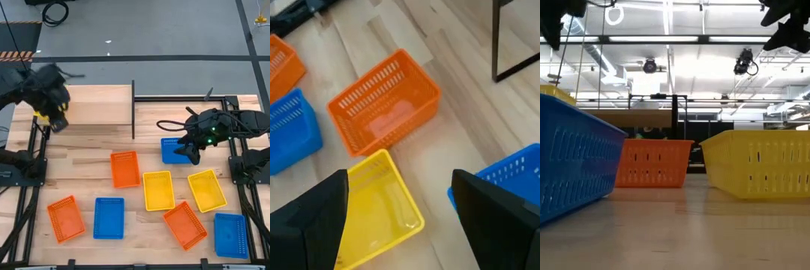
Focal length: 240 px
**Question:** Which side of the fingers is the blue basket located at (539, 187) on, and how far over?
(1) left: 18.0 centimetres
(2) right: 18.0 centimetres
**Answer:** (2)

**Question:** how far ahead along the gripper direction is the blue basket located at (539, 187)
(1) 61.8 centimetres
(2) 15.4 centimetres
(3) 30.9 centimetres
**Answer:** (2)

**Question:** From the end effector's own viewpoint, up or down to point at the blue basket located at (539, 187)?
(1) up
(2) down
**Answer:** (2)

